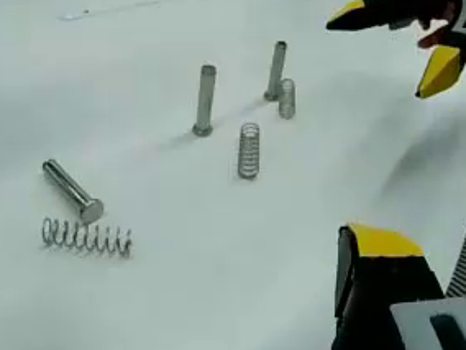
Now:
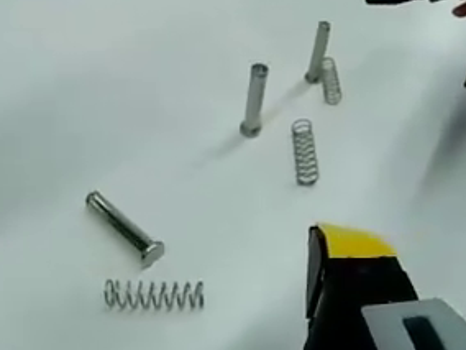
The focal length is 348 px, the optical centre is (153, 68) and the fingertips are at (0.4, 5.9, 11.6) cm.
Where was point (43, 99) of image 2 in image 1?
[24, 98]
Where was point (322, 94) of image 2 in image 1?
[277, 109]
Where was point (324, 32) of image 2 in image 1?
[281, 50]
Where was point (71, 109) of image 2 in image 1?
[47, 105]
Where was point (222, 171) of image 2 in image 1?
[170, 160]
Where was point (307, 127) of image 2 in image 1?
[254, 130]
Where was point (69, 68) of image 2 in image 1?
[54, 76]
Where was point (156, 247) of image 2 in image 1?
[94, 203]
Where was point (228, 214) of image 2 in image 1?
[168, 193]
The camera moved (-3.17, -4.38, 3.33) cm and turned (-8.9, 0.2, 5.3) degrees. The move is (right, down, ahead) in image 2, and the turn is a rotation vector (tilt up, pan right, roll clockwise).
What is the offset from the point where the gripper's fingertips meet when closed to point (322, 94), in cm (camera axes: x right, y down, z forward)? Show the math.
Same point in image 1: (277, 109)
Lens distortion: large, but it has little effect on this depth
Corrected for the turn = (277, 109) rotated by (8.9, -0.2, -5.3) degrees = (276, 43)
Disparity in y = 43 − 94 = -51 px
Pixels from centre = 43 − 68 = -25 px
Depth = (focal length × move down − pixels from centre × move ahead) ÷ disparity = (348 × (-4.38) − (-25) × 3.33) ÷ (-51) = (-1524.24 − (-83.25)) ÷ (-51) = -1440.99 ÷ (-51) = 28.3 cm
Right of the camera ≈ 15.1 cm
Down from the camera ≈ 2.3 cm
From the fingertips = (right, down, depth) − fingertips = (15.1, 2.3, 28.3) − (0.4, 5.9, 11.6) = (14.7, -3.6, 16.7) cm
Is that point where the fingertips would close? no
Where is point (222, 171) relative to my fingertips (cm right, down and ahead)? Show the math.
Same point in image 1: (170, 160)
Lens distortion: small
Corrected for the turn = (170, 160) rotated by (8.9, -0.2, -5.3) degrees = (174, 102)
Disparity in y = 102 − 171 = -69 px
Pixels from centre = 102 − 68 = 34 px
Depth = (focal length × move down − pixels from centre × move ahead) ÷ disparity = (348 × (-4.38) − 34 × 3.33) ÷ (-69) = (-1524.24 − 113.22) ÷ (-69) = -1637.46 ÷ (-69) = 23.7 cm
Right of the camera ≈ 4.9 cm
Down from the camera ≈ 7.4 cm
From the fingertips = (right, down, depth) − fingertips = (4.9, 7.4, 23.7) − (0.4, 5.9, 11.6) = (4.5, 1.5, 12.1) cm
Is that point where the fingertips would close? no
